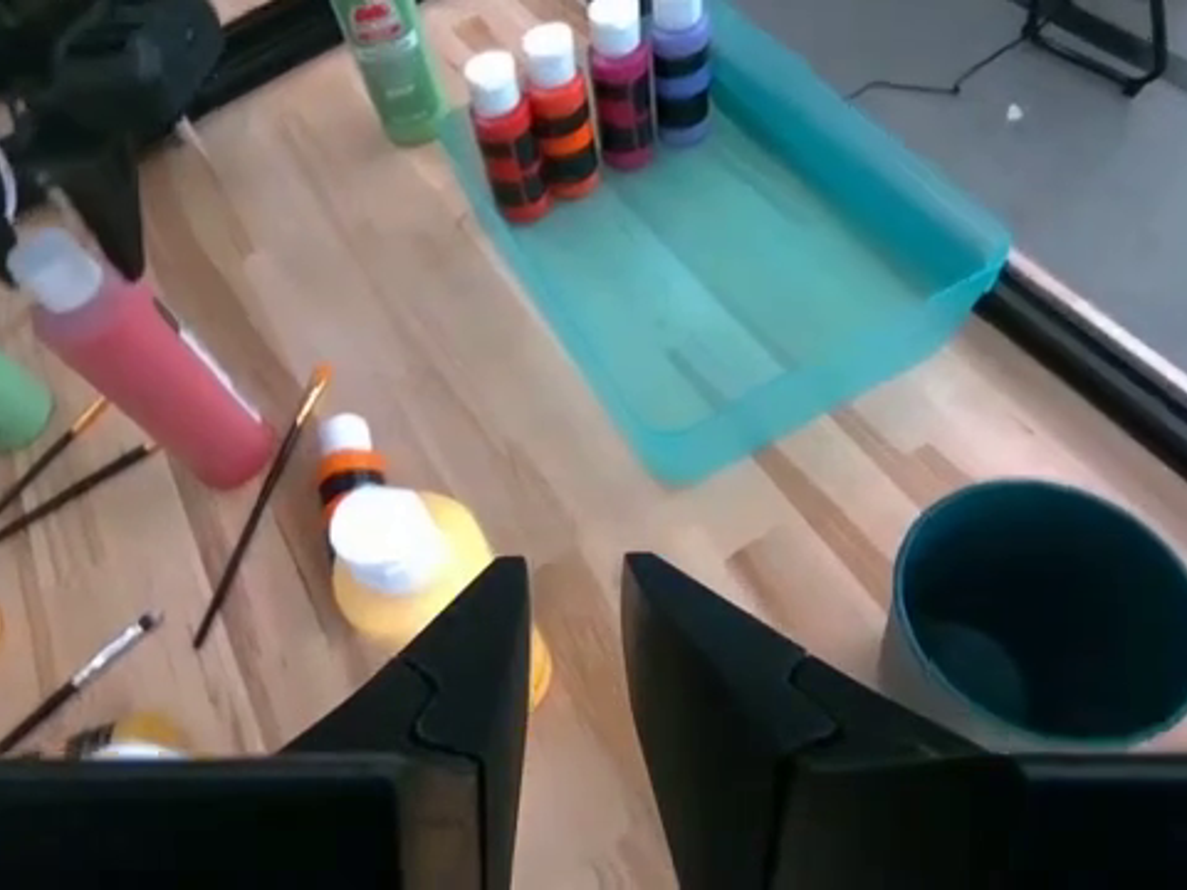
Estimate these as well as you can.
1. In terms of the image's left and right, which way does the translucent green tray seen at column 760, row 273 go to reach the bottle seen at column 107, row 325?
Left.
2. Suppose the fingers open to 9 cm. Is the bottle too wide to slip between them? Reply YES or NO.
NO.
